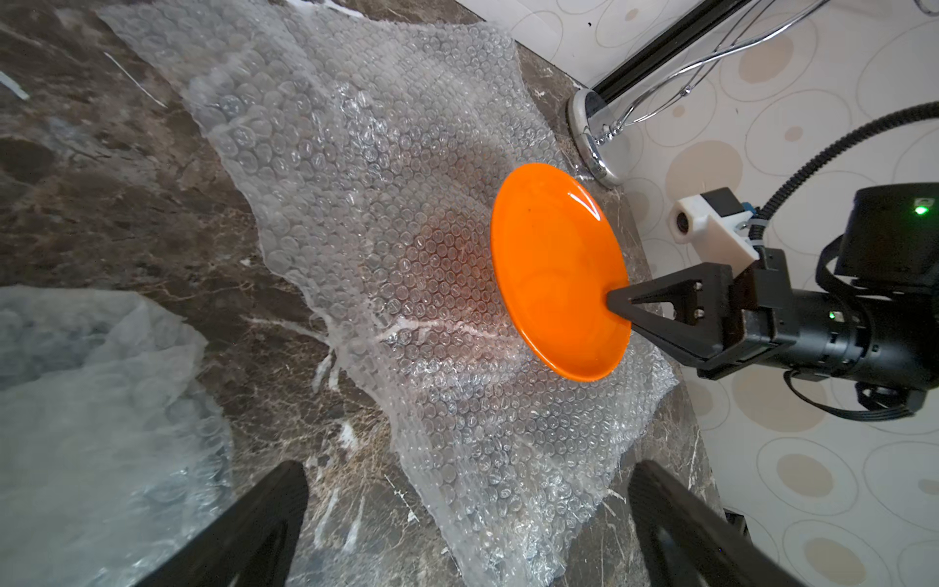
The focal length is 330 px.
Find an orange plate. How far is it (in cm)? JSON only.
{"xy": [559, 265], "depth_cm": 25.3}
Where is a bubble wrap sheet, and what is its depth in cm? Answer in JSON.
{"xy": [369, 127], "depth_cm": 23.8}
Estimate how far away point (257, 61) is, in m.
0.195
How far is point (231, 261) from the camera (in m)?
0.163
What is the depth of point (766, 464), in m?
0.514
